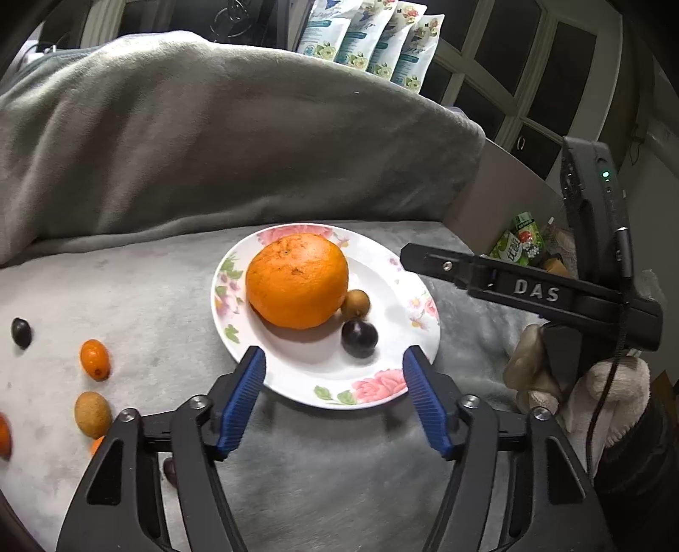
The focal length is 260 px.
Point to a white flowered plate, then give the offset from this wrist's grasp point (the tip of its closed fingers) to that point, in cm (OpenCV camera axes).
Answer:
(395, 361), offset (4.4, 2.2, 4.8)

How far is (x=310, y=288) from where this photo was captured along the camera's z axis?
15.7cm

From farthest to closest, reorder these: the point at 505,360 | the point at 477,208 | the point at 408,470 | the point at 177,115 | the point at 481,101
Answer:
the point at 481,101, the point at 477,208, the point at 505,360, the point at 177,115, the point at 408,470

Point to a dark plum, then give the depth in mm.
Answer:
(360, 339), 177 mm

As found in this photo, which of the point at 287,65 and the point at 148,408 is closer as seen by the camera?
the point at 148,408

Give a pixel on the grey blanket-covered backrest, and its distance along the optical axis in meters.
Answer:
[212, 140], 0.192 meters

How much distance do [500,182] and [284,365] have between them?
56.8 cm

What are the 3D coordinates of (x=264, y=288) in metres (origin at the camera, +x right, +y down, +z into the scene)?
(-0.044, 0.004, 0.161)

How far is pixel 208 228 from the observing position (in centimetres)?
25.8

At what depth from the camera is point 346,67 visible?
0.669 feet

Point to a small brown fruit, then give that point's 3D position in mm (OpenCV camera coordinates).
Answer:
(355, 304), at (16, 16, 198)

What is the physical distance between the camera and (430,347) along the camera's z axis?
0.18 meters

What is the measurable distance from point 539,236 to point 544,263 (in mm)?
89

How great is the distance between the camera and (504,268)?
10.4 cm

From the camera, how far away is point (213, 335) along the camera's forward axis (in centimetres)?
17.2

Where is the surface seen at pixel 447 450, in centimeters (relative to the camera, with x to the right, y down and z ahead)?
(3.4, 5.1, 6.1)

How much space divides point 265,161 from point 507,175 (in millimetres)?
515

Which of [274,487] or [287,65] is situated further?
[287,65]

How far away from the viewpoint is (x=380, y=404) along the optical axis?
16.6 cm

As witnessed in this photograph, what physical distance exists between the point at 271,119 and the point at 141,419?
0.813ft

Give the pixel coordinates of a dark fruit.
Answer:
[21, 332]

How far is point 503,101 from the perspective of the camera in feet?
3.68

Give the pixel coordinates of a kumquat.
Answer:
(94, 359)
